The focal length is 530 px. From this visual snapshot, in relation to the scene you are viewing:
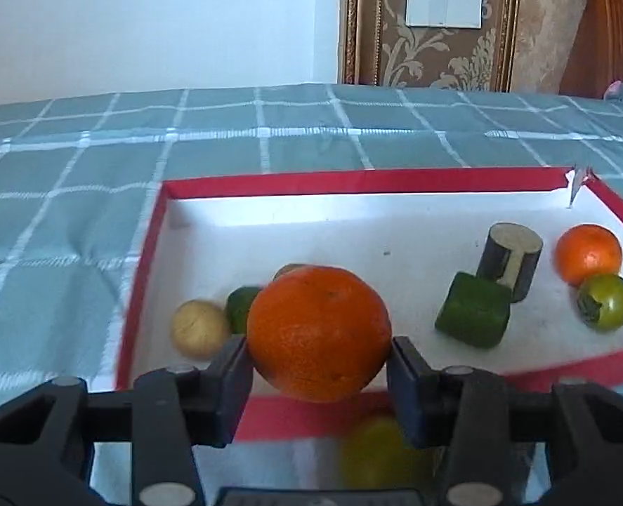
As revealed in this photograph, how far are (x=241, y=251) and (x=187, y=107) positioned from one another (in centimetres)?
31.0

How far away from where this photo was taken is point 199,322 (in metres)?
0.230

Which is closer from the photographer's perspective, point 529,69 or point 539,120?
point 539,120

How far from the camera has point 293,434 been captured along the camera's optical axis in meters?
0.205

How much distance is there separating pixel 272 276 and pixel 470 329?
11.7cm

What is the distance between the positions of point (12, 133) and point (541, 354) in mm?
540

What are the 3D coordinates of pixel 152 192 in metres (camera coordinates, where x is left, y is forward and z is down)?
(0.123, 0.389, -0.046)

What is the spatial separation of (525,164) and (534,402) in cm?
41.7

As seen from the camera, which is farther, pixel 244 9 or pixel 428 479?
pixel 244 9

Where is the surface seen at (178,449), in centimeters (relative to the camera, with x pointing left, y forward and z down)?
(2.1, 7.6, 3.1)

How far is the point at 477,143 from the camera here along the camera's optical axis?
50.0 cm

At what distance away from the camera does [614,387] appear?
226mm

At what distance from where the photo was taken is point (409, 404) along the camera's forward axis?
0.113m

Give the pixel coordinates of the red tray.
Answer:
(581,372)

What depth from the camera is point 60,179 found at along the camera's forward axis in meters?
0.406

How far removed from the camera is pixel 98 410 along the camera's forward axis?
0.094 metres

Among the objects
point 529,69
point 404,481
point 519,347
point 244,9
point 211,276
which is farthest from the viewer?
point 529,69

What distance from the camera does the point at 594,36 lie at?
3.244 ft
